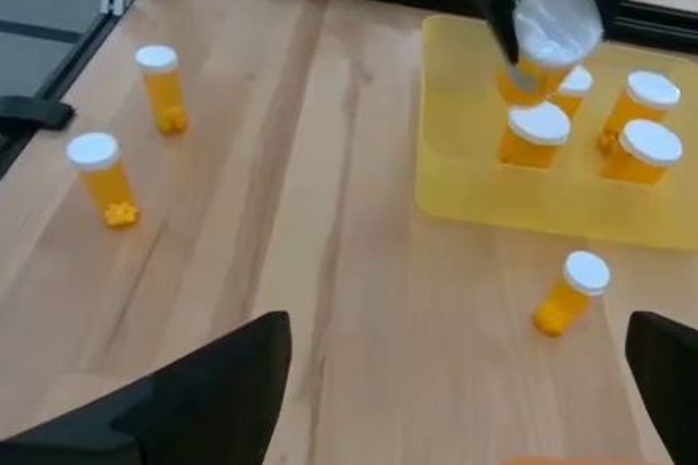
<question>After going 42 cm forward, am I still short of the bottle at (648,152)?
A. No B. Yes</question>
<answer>A</answer>
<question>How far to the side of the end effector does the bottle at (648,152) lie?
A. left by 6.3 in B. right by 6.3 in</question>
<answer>B</answer>
